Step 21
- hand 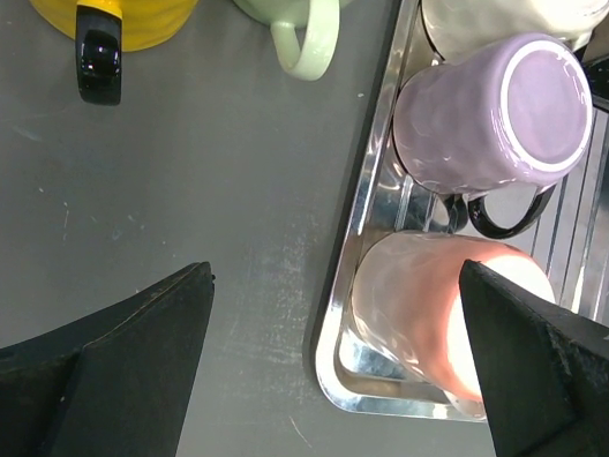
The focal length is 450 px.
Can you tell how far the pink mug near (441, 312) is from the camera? It's about 212 mm away.
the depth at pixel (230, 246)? Roughly 260 mm.
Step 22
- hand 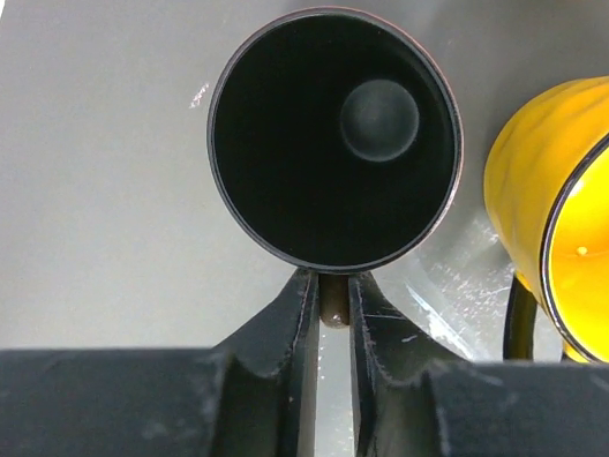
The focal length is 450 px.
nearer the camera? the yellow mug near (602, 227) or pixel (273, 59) Pixel (273, 59).
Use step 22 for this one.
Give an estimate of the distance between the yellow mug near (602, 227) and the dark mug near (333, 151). Somewhere around 125 mm.
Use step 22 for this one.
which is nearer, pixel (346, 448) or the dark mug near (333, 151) The dark mug near (333, 151) is nearer the lens.
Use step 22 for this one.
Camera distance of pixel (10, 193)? About 234 mm.
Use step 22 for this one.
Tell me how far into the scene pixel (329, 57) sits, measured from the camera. Around 134 mm.
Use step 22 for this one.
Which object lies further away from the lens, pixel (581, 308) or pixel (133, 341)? The more distant is pixel (133, 341).
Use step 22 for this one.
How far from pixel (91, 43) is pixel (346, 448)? Close to 248 mm.
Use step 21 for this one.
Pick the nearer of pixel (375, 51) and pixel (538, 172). Pixel (538, 172) is closest.
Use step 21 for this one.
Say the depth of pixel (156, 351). Close to 108 mm.
